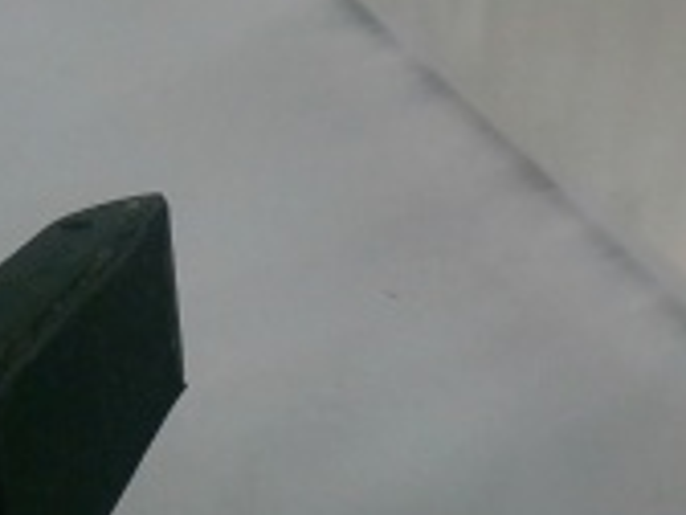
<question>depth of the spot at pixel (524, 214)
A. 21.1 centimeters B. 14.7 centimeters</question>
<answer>A</answer>
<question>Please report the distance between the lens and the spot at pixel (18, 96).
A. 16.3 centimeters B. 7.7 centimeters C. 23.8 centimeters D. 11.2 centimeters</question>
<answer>C</answer>
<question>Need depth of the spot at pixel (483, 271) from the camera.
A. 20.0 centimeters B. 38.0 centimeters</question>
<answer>A</answer>
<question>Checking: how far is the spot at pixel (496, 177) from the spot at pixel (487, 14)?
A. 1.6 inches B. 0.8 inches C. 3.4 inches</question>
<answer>A</answer>
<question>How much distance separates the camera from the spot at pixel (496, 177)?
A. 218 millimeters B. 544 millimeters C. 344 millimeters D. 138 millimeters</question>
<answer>A</answer>
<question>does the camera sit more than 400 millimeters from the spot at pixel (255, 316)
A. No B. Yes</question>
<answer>A</answer>
